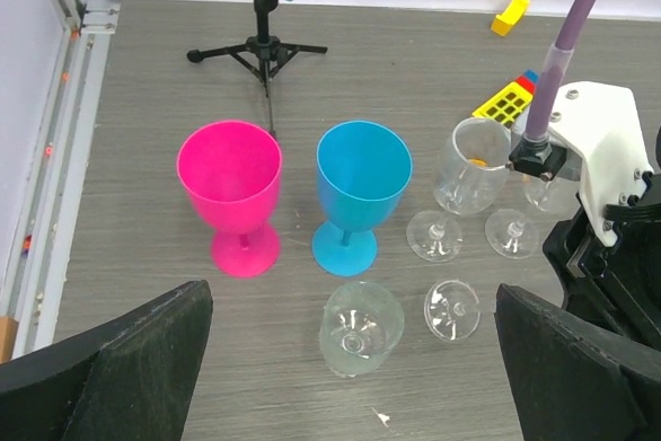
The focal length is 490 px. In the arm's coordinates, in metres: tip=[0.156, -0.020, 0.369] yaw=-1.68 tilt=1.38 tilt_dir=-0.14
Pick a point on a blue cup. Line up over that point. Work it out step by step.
Blue cup: pixel (366, 165)
Where the gripper would land: (312, 434)
Offset right in the image ≈ 0.038 m
Offset up in the image ≈ 0.230 m
Image right, in the arm's axes = (cos(yaw), sin(yaw)) = (cos(-1.68), sin(-1.68)) = (-0.109, -0.994)
Image up, in the arm's axes = (-sin(yaw), cos(yaw)) = (0.994, -0.109)
Move = offset right * image right + offset up * image up = 0.038 * (-0.109, -0.994) + 0.230 * (0.994, -0.109) = (0.224, -0.063) m
Goal = tip + move = (0.156, -0.020) + (0.224, -0.063) = (0.380, -0.083) m
Distance to move = sqrt(0.224^2 + (-0.063)^2) = 0.233 m
Lined up before moving (within 0.02 m)? 0.233 >= 0.02, so no
